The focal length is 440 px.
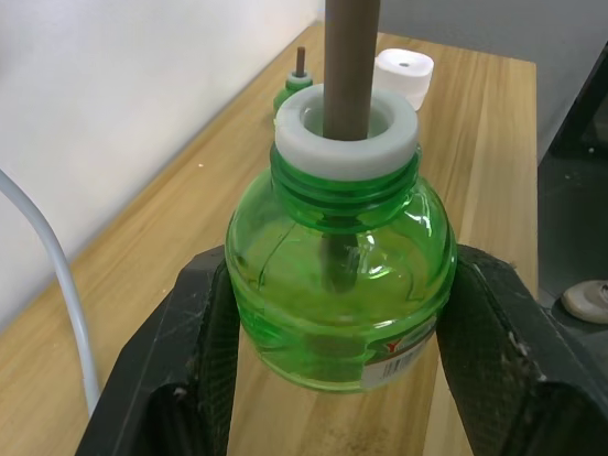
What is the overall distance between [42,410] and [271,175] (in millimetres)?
237

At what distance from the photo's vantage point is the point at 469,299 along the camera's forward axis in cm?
7.5

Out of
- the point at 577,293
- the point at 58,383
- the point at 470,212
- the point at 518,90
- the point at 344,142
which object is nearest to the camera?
the point at 344,142

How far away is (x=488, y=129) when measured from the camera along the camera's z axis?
0.421 m

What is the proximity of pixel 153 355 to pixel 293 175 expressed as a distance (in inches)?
1.28

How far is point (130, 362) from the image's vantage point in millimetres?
61

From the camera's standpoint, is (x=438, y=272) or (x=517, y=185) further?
(x=517, y=185)

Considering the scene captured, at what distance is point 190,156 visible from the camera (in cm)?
38.7

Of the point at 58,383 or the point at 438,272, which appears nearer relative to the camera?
the point at 438,272

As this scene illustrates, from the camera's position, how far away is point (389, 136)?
0.063 metres

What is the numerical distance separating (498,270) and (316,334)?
0.112 ft

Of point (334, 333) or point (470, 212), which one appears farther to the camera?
point (470, 212)

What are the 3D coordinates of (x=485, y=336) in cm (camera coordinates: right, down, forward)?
(2.9, 1.7, 6.9)

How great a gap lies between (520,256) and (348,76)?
29.1cm

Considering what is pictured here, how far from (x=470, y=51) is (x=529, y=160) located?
0.715ft

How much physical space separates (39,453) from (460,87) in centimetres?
47.9

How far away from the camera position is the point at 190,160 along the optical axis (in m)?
0.383

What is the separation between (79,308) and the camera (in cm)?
23.3

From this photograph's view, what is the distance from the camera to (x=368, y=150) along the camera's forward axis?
60 mm

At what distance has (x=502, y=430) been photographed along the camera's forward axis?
65 millimetres

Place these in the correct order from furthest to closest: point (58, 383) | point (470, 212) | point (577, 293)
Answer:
point (577, 293) > point (470, 212) > point (58, 383)

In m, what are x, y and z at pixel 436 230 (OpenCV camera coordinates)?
(0.023, 0.000, 0.075)

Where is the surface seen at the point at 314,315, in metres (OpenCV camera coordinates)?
(0.002, 0.014, 0.072)
